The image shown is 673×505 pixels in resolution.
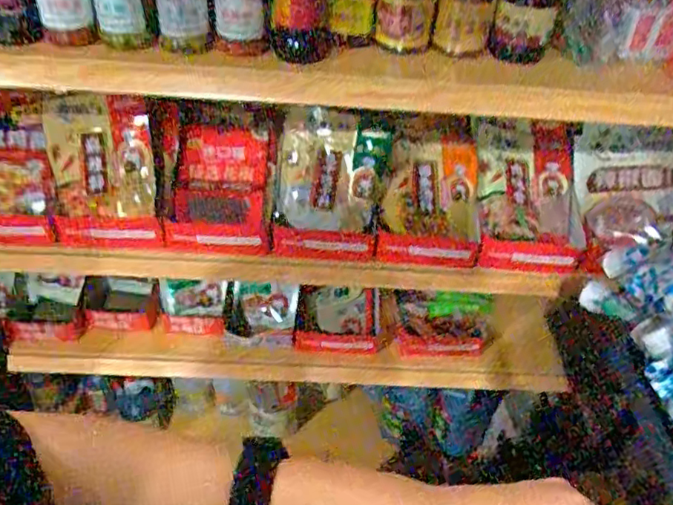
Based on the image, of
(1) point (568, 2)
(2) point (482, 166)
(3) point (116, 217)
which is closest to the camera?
(1) point (568, 2)

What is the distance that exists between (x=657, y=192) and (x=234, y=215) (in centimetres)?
66.4

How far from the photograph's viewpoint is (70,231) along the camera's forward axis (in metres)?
0.844

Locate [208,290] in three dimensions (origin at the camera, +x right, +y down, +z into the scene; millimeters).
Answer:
(-234, 70, 1050)

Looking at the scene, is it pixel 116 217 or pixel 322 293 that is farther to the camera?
pixel 322 293

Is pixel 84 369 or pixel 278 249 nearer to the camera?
pixel 278 249

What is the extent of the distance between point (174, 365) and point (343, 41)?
629 millimetres

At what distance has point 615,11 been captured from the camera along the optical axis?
73.1 centimetres

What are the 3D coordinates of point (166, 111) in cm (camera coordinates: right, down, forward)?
(-23.4, -19.4, 78.8)

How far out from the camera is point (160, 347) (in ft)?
3.374

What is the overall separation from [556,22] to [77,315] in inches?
35.17

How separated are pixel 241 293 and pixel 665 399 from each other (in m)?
0.706

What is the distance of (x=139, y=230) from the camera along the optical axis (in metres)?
0.854

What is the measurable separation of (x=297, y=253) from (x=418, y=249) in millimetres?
187

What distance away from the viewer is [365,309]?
1.007m

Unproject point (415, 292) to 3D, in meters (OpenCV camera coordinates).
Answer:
(0.126, 0.065, 0.918)

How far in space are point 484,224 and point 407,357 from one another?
304 mm

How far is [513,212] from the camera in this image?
0.928 m

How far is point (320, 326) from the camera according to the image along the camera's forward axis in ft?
3.469

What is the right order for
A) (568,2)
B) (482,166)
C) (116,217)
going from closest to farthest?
(568,2), (116,217), (482,166)

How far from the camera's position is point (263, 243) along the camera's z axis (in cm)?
90.1

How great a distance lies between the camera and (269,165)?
89.7 centimetres
